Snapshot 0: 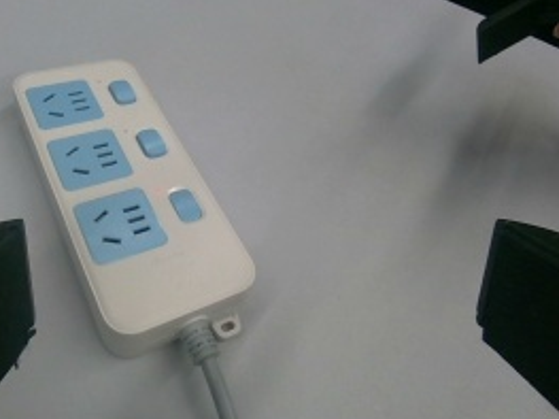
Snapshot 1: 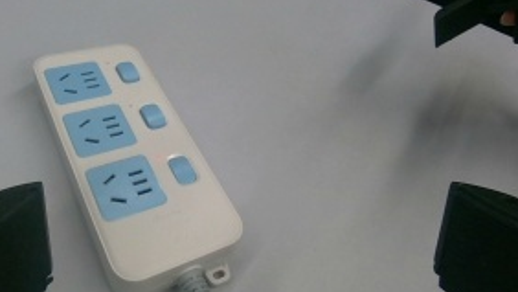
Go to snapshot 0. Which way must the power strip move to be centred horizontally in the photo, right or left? Right
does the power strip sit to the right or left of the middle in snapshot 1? Left
